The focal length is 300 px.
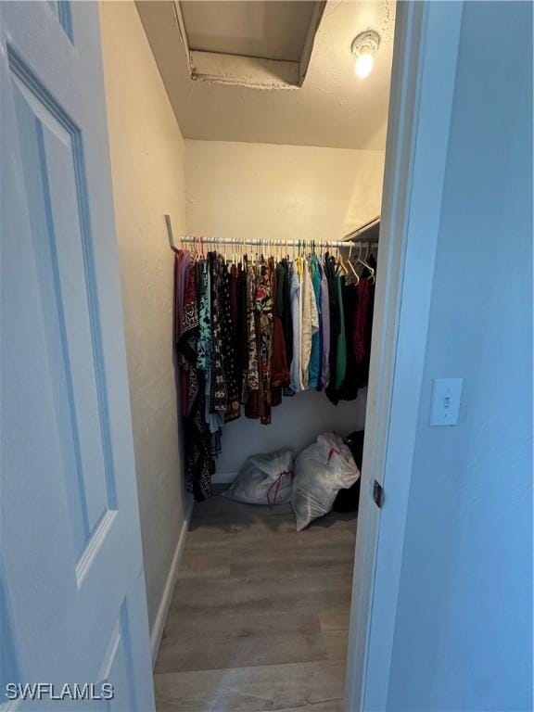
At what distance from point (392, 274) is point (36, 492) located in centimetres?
71

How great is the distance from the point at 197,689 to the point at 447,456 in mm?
1271

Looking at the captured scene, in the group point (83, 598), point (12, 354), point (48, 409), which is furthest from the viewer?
point (83, 598)

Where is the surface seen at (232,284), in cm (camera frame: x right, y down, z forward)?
(-19, -40, 168)

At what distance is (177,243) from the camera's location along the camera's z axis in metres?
1.70

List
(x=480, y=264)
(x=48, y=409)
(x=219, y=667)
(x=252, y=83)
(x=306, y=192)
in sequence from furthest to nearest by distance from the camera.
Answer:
(x=306, y=192) > (x=252, y=83) > (x=219, y=667) > (x=480, y=264) > (x=48, y=409)

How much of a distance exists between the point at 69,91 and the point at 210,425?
152 cm

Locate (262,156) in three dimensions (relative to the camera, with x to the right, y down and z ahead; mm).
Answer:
(-27, -1306, 1974)

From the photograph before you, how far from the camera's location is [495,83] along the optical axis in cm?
57

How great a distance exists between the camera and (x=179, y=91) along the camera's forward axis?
4.75 ft

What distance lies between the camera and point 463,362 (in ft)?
2.21

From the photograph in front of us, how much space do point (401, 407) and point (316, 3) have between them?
143cm

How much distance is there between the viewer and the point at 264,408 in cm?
180

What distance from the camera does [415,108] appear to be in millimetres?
563

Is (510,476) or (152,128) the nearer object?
(510,476)

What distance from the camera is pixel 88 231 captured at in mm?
542

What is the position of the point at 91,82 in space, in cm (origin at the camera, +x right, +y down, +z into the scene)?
(-33, -51, 56)

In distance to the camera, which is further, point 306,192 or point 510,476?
point 306,192

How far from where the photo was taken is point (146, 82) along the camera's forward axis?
117 cm

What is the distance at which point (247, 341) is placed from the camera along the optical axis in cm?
170

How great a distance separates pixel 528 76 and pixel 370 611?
4.02 ft

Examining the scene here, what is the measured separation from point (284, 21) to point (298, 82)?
0.80ft
